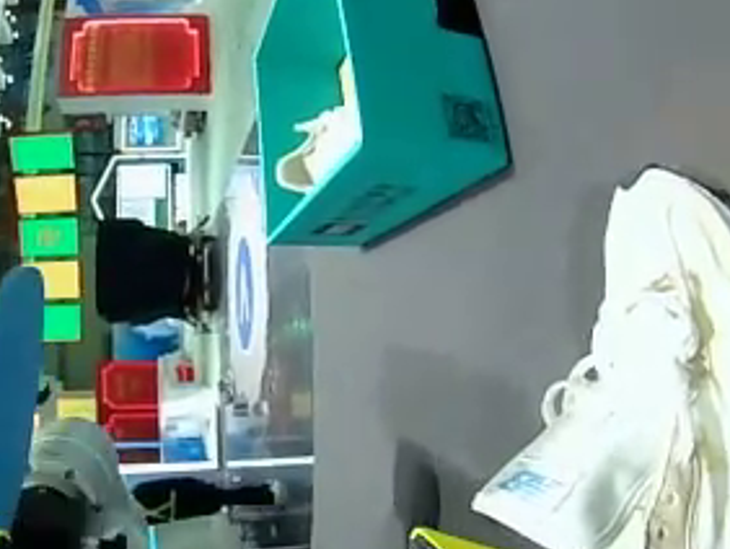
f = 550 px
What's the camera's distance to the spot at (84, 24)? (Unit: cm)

640.2 cm.

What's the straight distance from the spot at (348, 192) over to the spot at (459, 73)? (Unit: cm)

15.7 cm.

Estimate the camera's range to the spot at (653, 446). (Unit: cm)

19.6 cm.

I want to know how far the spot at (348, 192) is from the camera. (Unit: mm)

522 mm.

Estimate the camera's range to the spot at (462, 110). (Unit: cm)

44.8 cm.

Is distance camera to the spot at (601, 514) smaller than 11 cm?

No.

